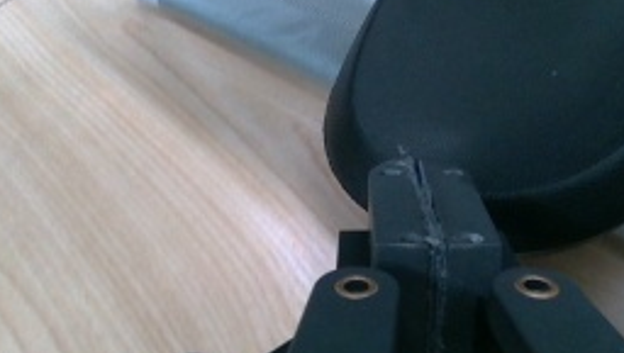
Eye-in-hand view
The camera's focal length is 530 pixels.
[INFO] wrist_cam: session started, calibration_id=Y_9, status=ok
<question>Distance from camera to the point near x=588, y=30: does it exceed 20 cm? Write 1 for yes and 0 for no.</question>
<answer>0</answer>
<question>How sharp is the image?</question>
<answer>Somewhat soft and low-resolution</answer>
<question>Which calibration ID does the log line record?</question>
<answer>Y_9</answer>
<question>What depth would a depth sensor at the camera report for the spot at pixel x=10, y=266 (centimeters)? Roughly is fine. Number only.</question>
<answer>19</answer>
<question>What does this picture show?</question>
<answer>A black gripper is next to a smooth, rounded black object on a light wood-grain surface, with part of a grey-blue item behind.</answer>
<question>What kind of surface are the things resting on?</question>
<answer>A light wood-grain surface</answer>
